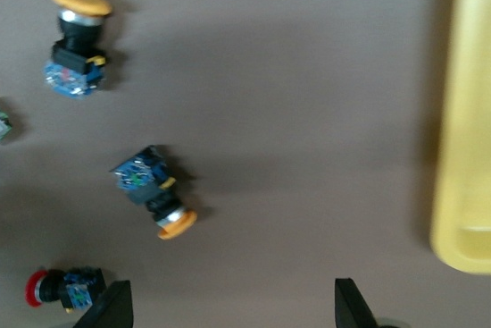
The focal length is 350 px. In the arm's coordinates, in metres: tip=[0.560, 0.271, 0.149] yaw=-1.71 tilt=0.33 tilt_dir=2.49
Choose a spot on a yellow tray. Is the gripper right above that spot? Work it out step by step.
Yellow tray: at (485, 231)
Spot straight below the gripper: (271, 159)
Offset right in the image ≈ 0.188 m
Offset up in the image ≈ -0.057 m
Image right, in the arm's axes = (cos(yaw), sin(yaw)) = (cos(-1.71), sin(-1.71)) = (-0.139, -0.990)
Image up, in the arm's axes = (-sin(yaw), cos(yaw)) = (0.990, -0.139)
Move = offset right × image right + offset up × image up = 0.188 × (-0.139, -0.990) + (-0.057) × (0.990, -0.139) = (-0.083, -0.178) m
New position = tip + move = (0.560, 0.271) + (-0.083, -0.178) = (0.477, 0.093) m
Distance to move = √((-0.083)² + (-0.178)²) = 0.196 m
Lined up (within 0.02 m)? 0.196 ≥ 0.02, so no
